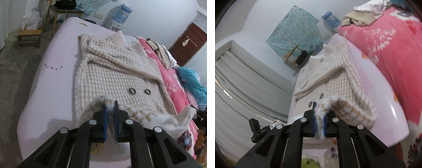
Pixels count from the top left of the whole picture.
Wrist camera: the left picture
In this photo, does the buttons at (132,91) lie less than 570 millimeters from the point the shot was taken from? yes
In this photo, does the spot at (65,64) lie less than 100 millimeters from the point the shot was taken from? no
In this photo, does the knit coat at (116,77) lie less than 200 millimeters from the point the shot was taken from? no
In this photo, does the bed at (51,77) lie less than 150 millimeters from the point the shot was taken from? no
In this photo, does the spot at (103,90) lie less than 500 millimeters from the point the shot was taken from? yes
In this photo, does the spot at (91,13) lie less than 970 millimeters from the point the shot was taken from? no
